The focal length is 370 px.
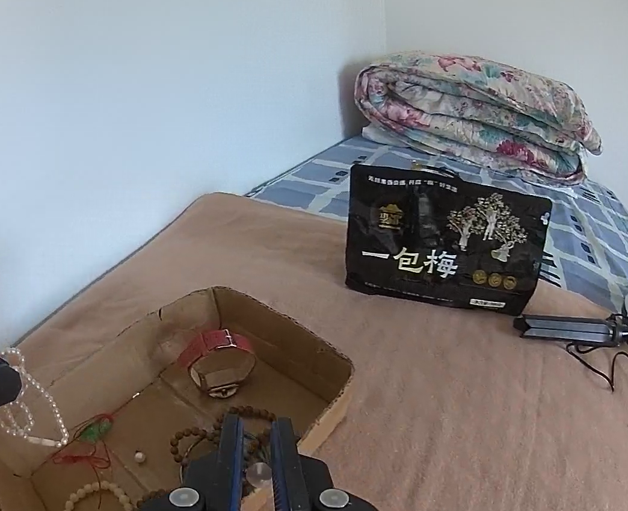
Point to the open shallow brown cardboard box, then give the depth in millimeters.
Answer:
(332, 362), 275 millimeters

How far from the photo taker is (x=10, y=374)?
0.120 metres

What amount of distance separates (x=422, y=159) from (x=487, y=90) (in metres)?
0.286

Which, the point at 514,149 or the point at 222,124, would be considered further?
the point at 514,149

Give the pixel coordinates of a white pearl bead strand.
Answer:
(31, 410)

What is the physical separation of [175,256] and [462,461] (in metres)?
0.429

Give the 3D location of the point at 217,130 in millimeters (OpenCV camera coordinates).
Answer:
(-163, -229, 626)

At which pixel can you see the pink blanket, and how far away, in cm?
(518, 483), 23.2 cm

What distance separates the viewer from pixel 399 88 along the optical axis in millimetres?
979

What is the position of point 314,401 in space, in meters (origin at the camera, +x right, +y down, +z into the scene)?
(0.002, 0.122, 0.295)

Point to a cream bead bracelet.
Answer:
(97, 498)

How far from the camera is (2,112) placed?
0.920 feet

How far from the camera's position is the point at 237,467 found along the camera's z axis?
8.1cm

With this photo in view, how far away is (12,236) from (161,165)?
0.255m

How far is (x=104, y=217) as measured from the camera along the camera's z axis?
0.451 meters

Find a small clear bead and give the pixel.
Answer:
[258,473]

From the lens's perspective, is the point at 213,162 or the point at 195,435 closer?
the point at 195,435

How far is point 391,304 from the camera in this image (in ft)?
1.380

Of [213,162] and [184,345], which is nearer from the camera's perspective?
[184,345]

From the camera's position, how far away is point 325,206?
2.192 ft

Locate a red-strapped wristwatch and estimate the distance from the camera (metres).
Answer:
(221, 362), 0.283 metres

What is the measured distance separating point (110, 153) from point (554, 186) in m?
1.097

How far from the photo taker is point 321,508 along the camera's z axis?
66 millimetres
